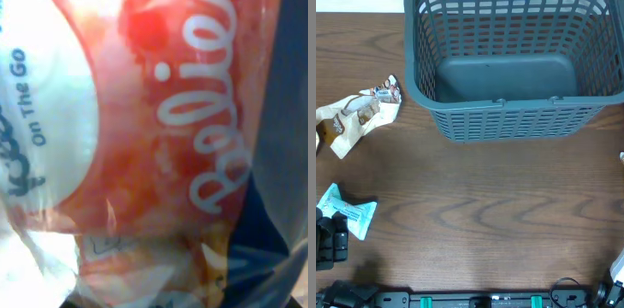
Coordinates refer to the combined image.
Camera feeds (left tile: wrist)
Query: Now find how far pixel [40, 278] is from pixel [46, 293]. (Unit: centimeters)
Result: 1.0
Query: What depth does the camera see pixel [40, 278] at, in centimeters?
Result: 16.9
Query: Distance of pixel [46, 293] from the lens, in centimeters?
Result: 17.2
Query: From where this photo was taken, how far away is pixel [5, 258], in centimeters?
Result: 16.7
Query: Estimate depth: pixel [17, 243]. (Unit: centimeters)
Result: 16.3
